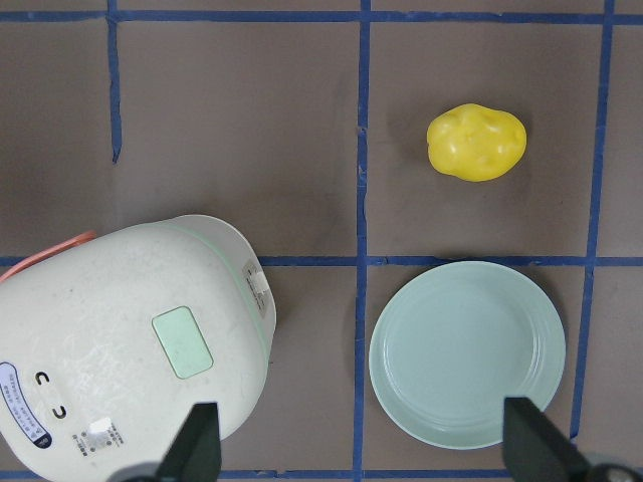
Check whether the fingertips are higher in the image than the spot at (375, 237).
no

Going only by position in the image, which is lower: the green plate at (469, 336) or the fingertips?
the fingertips

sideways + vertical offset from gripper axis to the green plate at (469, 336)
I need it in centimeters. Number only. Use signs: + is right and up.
(+14.2, -7.4)

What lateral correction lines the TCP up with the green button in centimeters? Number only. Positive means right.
-10.7

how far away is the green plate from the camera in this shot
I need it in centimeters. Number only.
49.3

